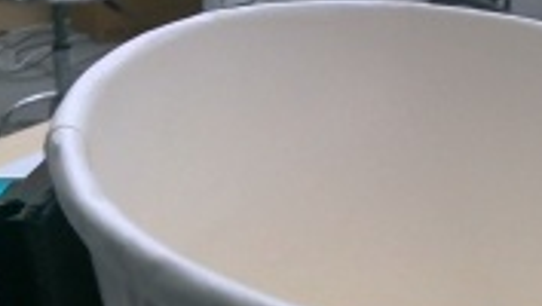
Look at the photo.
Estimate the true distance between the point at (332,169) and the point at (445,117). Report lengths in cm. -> Just about 1.9cm.
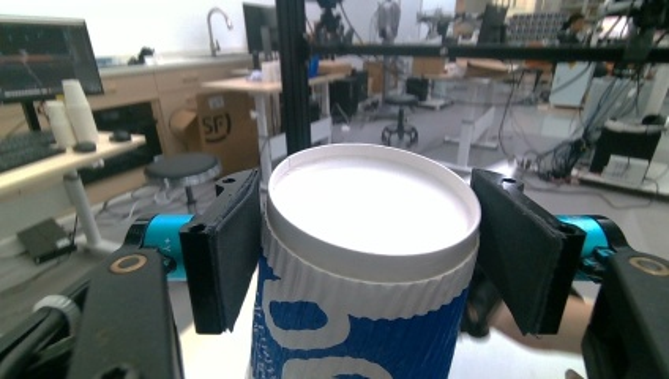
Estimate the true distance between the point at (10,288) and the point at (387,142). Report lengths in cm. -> Just about 280.6cm.
